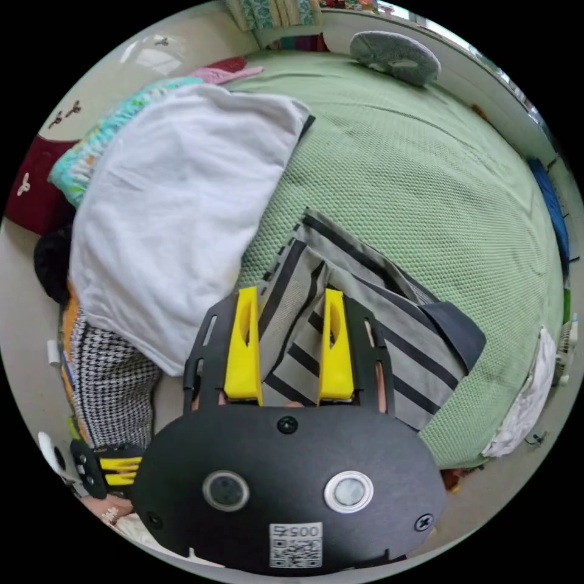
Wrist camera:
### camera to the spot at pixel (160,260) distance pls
Estimated at 12.2 cm.

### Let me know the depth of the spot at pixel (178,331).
The camera is 13.2 cm from the spot at pixel (178,331).

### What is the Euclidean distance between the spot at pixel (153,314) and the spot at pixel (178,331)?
It's about 3.1 cm.

